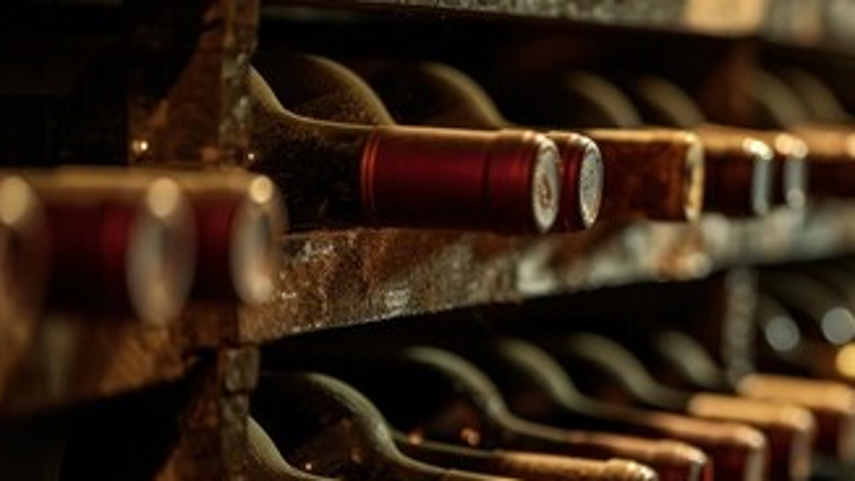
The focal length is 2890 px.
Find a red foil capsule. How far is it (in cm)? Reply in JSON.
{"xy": [461, 179], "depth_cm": 81.2}
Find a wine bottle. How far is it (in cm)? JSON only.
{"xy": [492, 427], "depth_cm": 99.6}
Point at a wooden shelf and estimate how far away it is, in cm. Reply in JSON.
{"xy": [553, 260], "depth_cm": 99.7}
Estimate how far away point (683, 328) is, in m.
1.248
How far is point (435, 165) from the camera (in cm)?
81.4
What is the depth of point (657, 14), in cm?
105.2
